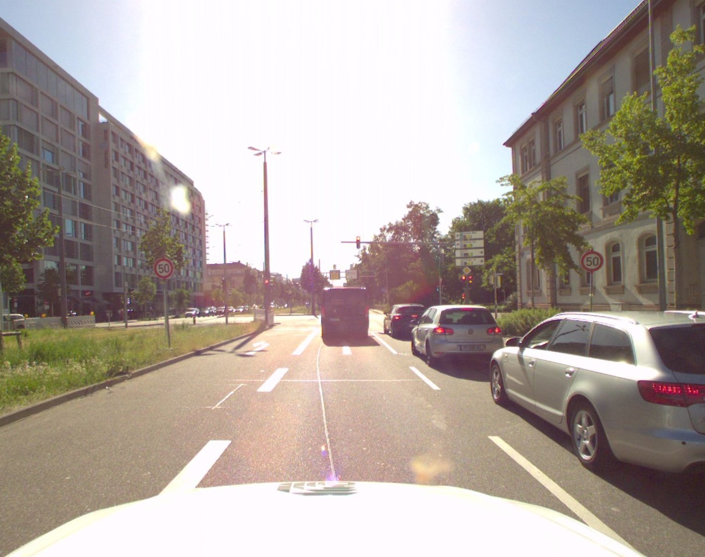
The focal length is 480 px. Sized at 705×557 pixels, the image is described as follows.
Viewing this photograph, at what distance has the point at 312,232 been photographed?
6398 centimetres

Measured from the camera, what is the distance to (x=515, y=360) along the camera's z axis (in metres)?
6.62

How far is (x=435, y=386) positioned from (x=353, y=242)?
79.9 ft

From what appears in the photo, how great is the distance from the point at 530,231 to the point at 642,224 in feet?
13.8

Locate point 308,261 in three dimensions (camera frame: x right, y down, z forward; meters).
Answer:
(-6.80, -2.41, 69.78)

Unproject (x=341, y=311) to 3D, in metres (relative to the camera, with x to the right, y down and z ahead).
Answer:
(-0.58, 1.39, 20.16)

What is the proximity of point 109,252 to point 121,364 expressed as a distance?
71.5 meters

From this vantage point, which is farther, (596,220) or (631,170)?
(596,220)

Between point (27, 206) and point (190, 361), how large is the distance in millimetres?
5296

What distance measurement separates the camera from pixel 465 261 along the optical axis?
31.6 meters

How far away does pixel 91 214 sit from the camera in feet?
233

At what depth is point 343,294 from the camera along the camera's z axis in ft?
66.4

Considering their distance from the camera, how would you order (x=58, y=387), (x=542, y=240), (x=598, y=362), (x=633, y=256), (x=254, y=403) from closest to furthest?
(x=598, y=362)
(x=254, y=403)
(x=58, y=387)
(x=542, y=240)
(x=633, y=256)

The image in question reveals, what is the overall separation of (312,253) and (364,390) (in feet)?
183

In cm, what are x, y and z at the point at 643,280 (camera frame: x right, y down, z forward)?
(1181, 13, 2080)

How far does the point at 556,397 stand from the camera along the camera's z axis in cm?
517

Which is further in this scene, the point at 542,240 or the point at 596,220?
the point at 596,220

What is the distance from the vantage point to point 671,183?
13.2 metres

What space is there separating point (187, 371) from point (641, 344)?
29.2 feet

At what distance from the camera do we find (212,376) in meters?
9.66

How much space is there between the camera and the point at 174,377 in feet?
32.0

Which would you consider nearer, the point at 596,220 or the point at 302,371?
the point at 302,371

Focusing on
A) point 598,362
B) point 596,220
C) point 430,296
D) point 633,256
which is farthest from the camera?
point 430,296
